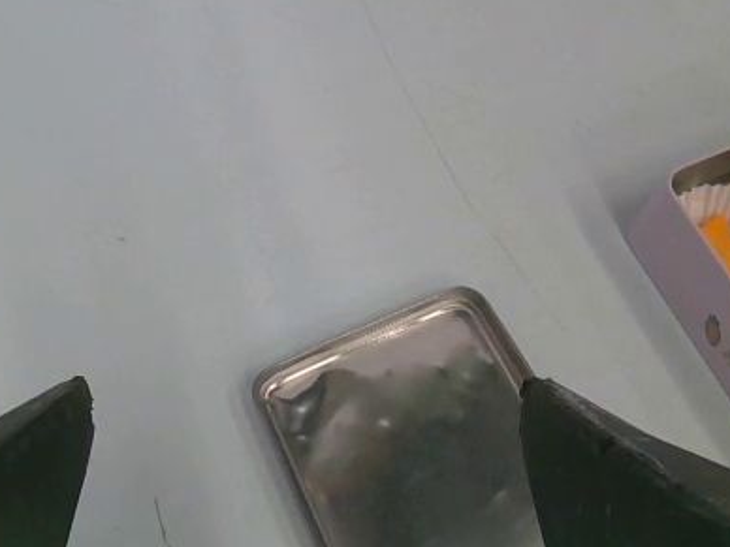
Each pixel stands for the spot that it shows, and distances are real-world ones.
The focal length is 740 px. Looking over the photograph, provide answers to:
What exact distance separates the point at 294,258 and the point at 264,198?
1.51 inches

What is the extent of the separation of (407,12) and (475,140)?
0.314ft

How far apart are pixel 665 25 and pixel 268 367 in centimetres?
30.6

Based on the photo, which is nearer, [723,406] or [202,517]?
[202,517]

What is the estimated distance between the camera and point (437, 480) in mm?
324

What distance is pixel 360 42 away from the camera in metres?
0.430

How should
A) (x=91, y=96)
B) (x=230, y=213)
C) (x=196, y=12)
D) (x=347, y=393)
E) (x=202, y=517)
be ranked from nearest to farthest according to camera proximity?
(x=202, y=517), (x=347, y=393), (x=230, y=213), (x=91, y=96), (x=196, y=12)

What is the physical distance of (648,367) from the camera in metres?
0.353

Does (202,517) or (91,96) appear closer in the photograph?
(202,517)

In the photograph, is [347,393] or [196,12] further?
[196,12]

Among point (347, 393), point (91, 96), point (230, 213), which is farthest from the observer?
point (91, 96)

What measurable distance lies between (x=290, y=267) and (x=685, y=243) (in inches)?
7.22

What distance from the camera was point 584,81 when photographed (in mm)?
424

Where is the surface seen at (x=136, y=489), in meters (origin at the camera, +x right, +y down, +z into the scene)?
(-0.102, 0.096, 0.316)

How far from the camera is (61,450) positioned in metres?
0.127

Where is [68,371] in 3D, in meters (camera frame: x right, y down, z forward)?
(-0.141, 0.046, 0.338)

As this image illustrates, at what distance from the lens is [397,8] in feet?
1.451

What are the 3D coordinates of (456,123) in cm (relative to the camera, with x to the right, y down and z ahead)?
(4.9, -8.1, 40.9)

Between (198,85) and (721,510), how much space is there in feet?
1.242

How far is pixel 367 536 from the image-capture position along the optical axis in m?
0.312

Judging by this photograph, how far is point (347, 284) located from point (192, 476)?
117mm

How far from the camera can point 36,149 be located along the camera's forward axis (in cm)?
38.9

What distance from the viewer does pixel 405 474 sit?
0.324 meters
